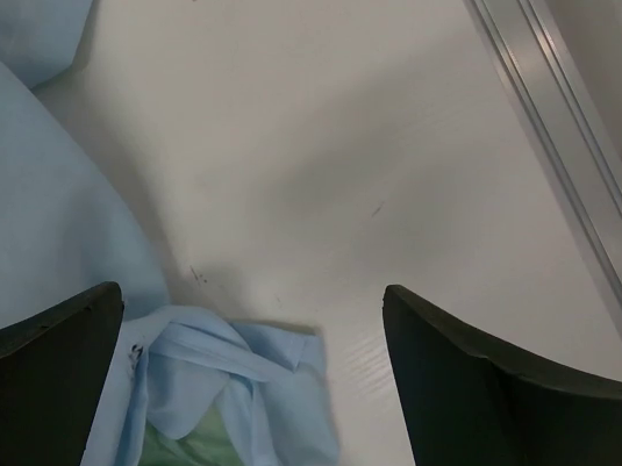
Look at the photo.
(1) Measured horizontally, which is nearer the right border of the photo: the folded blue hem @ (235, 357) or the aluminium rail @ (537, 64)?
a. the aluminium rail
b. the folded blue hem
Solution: a. the aluminium rail
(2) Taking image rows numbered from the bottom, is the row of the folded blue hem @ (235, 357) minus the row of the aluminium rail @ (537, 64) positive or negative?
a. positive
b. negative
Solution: b. negative
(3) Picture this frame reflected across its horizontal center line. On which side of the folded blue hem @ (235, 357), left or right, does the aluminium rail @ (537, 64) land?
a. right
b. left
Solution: a. right
